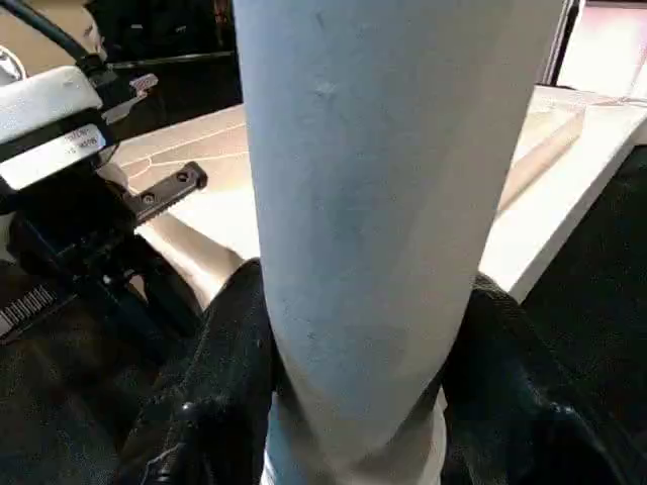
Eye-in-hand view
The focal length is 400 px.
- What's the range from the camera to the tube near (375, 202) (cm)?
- around 5.2 centimetres
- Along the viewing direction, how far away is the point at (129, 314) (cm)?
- around 20.9 centimetres
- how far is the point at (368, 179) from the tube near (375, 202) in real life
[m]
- around 0.003 metres
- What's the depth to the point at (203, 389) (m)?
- around 0.057 metres
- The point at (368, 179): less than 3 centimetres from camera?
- no
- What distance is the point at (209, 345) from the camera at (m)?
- around 0.066 metres
